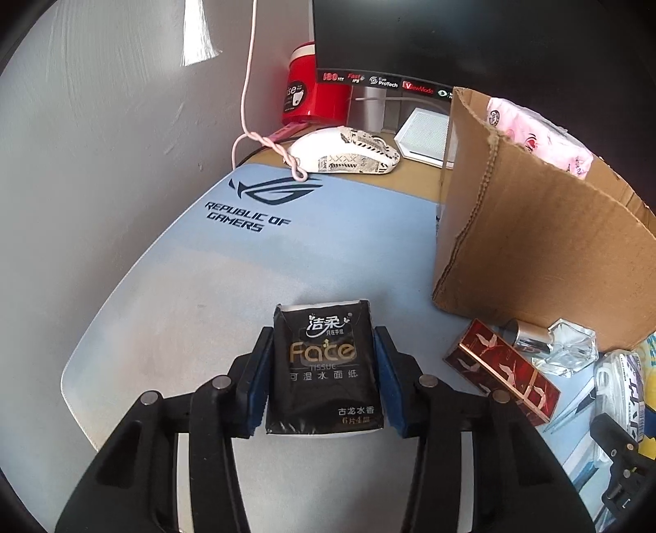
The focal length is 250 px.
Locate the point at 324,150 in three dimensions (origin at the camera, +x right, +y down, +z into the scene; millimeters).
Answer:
(0, -113, 224)

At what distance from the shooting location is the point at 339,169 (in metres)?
0.235

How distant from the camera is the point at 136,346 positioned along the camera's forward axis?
0.405ft

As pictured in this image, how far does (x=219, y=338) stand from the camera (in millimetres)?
131

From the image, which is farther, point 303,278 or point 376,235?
point 376,235

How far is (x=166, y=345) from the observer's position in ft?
0.414

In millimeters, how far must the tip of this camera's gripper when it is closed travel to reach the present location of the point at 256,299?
47

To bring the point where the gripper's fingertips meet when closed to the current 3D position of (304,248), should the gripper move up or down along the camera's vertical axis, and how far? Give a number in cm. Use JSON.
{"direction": "up", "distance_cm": 4.8}

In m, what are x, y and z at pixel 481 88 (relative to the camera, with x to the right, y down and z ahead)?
(0.142, -0.163, 0.152)

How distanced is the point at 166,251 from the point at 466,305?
0.710ft

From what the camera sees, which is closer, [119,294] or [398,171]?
[119,294]

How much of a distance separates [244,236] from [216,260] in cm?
2.9

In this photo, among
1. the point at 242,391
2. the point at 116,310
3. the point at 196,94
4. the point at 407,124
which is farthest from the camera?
the point at 407,124

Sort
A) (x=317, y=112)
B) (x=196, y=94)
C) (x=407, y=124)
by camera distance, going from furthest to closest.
(x=317, y=112) → (x=407, y=124) → (x=196, y=94)

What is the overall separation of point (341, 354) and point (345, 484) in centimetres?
6.4

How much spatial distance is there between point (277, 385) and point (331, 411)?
0.082 feet

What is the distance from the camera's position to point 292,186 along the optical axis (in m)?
0.226

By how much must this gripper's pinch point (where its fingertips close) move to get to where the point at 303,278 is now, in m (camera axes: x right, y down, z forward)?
(-0.013, -0.028, 0.027)

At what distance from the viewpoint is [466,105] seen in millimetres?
100

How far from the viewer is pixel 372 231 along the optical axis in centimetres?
18.5

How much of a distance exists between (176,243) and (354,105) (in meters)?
0.341

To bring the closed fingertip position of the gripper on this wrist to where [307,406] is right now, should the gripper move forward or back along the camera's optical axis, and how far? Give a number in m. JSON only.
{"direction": "back", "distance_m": 0.041}

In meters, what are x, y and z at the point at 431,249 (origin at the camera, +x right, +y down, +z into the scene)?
(0.077, -0.013, 0.172)

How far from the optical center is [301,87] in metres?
0.297

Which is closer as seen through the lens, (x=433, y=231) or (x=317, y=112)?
(x=433, y=231)

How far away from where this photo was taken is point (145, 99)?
0.147 m

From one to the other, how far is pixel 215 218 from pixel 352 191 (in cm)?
12.3
